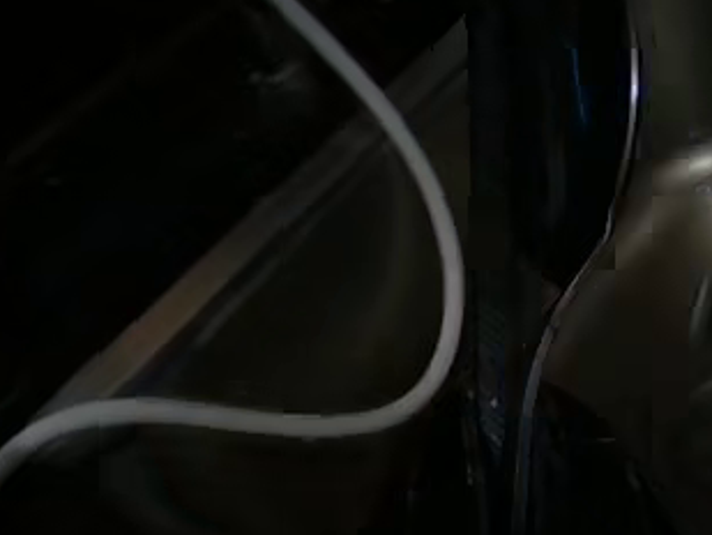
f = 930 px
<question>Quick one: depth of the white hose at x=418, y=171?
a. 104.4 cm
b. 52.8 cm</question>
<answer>b.</answer>
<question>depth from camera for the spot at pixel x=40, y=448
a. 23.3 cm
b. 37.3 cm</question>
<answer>b.</answer>
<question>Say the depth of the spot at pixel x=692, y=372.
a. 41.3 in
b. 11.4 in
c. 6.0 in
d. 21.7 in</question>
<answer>d.</answer>
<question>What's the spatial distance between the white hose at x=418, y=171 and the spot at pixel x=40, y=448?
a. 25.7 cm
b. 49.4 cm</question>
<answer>a.</answer>
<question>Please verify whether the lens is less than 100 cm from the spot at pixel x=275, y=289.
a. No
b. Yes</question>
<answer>b.</answer>
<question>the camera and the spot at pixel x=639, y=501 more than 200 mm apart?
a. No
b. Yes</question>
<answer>a.</answer>
